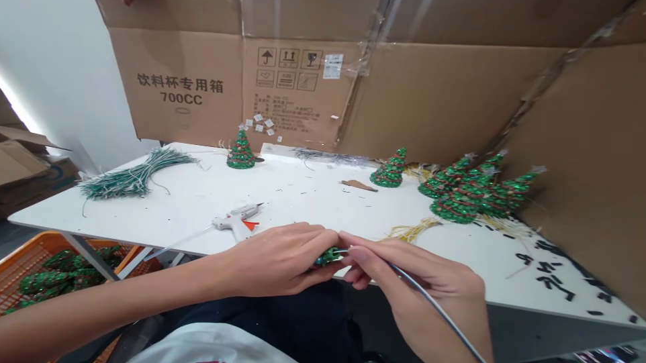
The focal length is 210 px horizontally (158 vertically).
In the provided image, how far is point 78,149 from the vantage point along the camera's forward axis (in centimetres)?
120.2

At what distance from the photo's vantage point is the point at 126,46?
22.85 inches

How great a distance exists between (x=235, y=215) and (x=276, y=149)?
53.8 centimetres

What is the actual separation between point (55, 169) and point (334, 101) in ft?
5.777

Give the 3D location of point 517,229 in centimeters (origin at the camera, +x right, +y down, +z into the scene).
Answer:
(48.9, 16.3, 65.9)

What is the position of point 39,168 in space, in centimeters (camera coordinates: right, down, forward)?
(-139.7, -8.3, 78.0)

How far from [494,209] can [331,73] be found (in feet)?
2.297

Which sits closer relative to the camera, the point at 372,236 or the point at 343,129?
the point at 372,236

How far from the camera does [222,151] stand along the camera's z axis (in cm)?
78.9

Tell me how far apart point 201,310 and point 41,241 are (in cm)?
96.5

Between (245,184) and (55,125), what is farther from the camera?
(55,125)

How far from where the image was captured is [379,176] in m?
0.760

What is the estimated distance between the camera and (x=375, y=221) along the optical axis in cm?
56.1

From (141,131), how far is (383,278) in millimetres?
1079

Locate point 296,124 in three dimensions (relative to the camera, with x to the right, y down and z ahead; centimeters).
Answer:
(-10.2, -27.4, 75.8)

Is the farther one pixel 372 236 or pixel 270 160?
pixel 270 160

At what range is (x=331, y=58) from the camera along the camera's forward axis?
63.1 cm

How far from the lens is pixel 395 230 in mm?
539

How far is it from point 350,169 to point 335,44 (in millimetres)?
517

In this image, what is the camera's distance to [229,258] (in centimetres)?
21.0

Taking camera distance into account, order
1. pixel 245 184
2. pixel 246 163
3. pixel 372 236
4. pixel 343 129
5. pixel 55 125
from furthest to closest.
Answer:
pixel 55 125, pixel 343 129, pixel 246 163, pixel 245 184, pixel 372 236

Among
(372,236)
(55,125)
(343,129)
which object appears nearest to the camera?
(372,236)

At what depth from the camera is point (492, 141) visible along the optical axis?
80.9cm
